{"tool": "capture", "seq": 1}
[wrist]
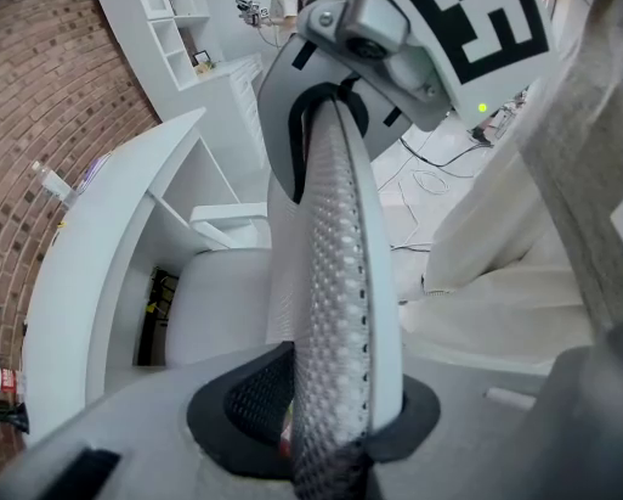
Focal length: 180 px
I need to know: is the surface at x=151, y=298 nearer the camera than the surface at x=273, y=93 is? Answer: Nope.
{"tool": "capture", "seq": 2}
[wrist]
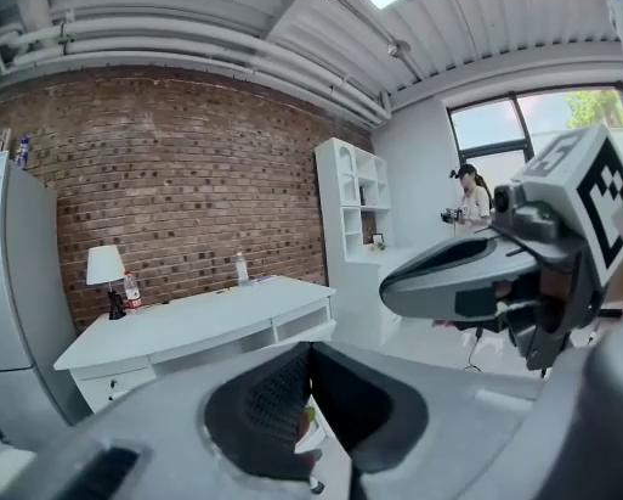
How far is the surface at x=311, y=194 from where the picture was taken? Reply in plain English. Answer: 1766 millimeters, roughly.
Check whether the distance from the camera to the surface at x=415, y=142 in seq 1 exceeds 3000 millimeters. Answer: Nope.
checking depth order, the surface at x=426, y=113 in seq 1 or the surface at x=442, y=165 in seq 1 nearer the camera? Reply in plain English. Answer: I'd say the surface at x=426, y=113 in seq 1.
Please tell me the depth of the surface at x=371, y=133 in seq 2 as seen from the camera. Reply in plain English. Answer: About 2500 millimeters from the camera.
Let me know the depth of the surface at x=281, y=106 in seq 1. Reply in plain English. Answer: 95 millimeters.
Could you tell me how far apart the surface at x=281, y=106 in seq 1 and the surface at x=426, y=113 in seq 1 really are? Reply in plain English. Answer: 95 millimeters or so.
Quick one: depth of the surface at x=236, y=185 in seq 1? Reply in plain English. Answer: The camera is 1363 millimeters from the surface at x=236, y=185 in seq 1.
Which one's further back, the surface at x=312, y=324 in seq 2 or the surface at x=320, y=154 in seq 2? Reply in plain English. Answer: The surface at x=320, y=154 in seq 2 is the farther one.
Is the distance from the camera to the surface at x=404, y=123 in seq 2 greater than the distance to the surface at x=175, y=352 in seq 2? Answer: Yep.
